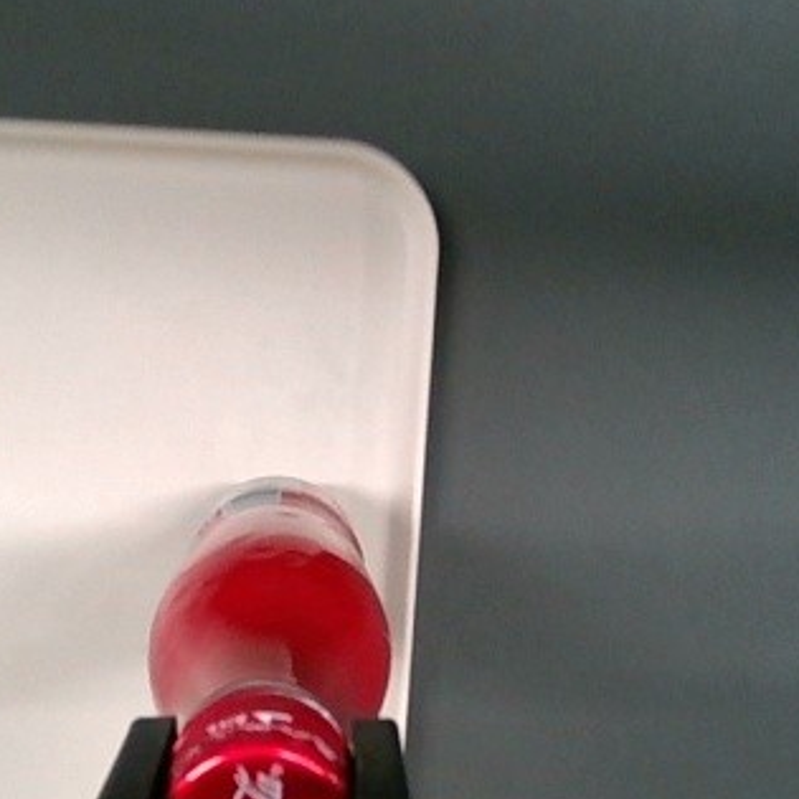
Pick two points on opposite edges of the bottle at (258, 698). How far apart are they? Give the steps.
True size ≈ 4.1 cm
Edge pixels: (155, 698), (381, 698)
Size in the image = 381 - 155 = 226 px
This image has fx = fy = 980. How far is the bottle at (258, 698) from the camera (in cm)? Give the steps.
Depth = focal length · true size / size in the image = 980 · 4.1 / 226 = 17.8 cm
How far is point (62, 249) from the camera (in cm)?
33.3
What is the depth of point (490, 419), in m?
0.340
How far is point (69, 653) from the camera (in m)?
0.340
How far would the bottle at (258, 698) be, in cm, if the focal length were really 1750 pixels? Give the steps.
Depth = focal length · true size / size in the image = 1750 · 4.1 / 226 = 31.7 cm
